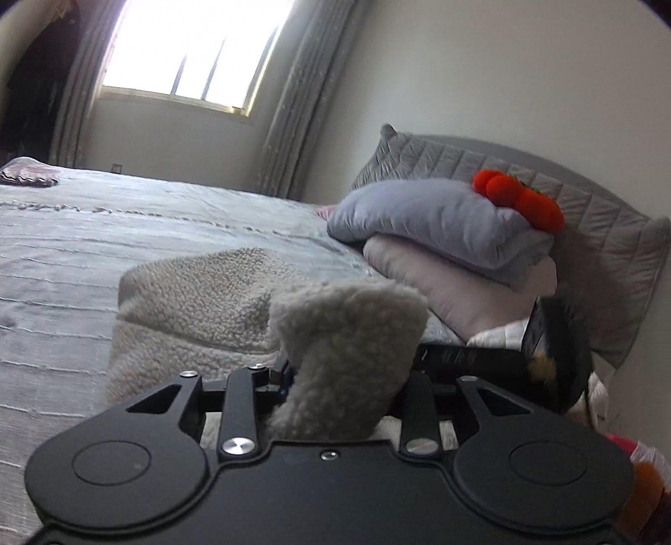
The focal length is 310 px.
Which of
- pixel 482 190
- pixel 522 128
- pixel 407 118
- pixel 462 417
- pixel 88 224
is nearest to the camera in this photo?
pixel 462 417

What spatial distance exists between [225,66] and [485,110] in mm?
2055

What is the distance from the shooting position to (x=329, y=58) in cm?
215.3

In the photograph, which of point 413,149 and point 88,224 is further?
point 413,149

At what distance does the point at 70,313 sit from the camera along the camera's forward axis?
1.015ft

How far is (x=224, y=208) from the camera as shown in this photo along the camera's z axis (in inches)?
44.68

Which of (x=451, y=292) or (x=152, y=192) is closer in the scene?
(x=451, y=292)

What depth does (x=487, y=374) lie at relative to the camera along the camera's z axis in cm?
16.4

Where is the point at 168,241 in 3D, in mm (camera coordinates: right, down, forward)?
(-383, -99, 674)

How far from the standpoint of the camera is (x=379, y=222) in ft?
3.152

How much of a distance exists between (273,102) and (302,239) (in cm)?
186.9

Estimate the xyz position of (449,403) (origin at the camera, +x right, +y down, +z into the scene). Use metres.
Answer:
(0.041, 0.040, 0.093)

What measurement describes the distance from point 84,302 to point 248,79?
2.571 m

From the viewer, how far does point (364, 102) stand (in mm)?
2079

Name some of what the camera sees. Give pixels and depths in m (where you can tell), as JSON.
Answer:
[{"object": "folded dark cloth", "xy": [25, 176]}, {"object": "cream fleece garment", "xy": [197, 302]}, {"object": "orange plush toy", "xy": [520, 201], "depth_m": 0.792}, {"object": "grey headboard", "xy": [587, 210], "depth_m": 0.841}, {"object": "grey bedspread", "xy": [84, 235], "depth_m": 0.540}, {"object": "window", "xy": [189, 50]}]

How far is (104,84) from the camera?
1556 mm

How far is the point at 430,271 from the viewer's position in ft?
2.671

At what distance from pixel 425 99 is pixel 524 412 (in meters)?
2.009
